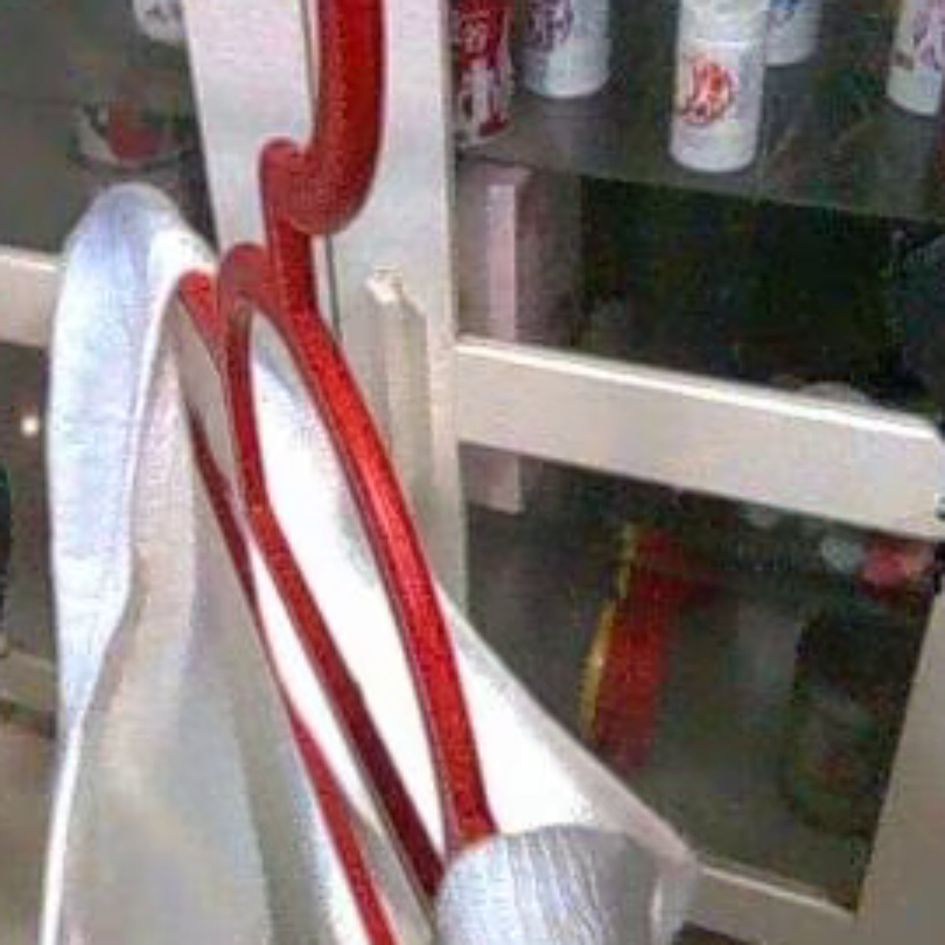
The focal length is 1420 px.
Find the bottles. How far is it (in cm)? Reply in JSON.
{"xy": [736, 33], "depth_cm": 66.8}
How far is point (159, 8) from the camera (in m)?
0.729
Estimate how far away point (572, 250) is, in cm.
72.8
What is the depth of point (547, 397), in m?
0.750
